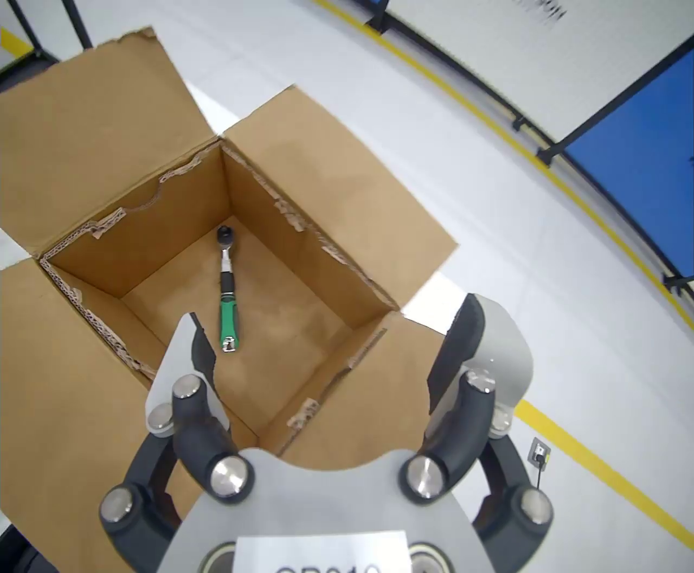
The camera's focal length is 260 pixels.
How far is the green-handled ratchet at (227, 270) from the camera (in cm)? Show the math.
Physical span ≈ 19.6 cm
Opposite edges: (226, 225), (229, 351)
Span in the image = √((229 - 226)² + (351 - 225)²) = 126 px
Distance = focal length × physical span / span in the image = 260 × 19.6 / 126 = 40.4 cm
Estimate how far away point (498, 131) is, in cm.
177.4
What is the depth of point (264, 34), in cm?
142.5
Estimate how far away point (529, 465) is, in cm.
111.0
